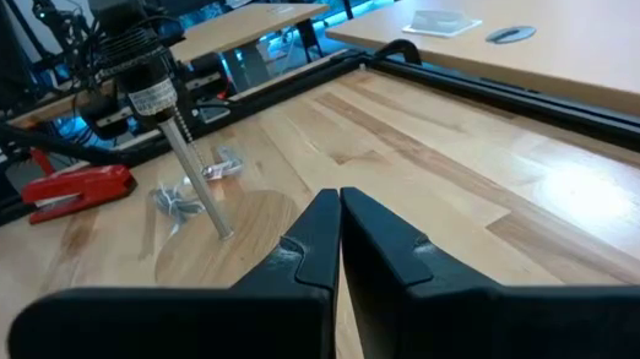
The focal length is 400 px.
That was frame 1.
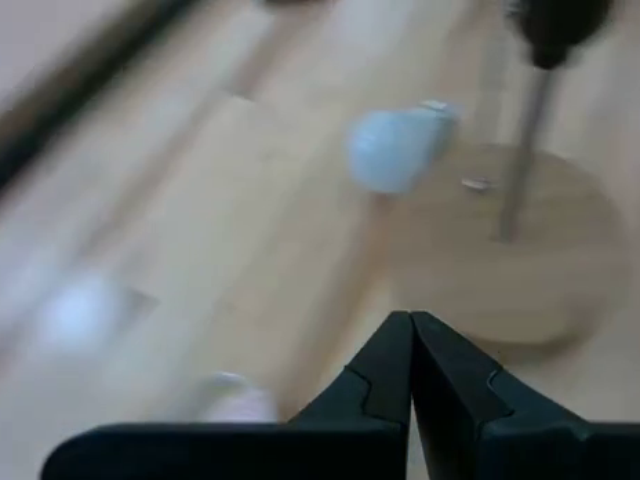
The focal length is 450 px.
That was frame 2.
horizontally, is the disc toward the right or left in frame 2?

right

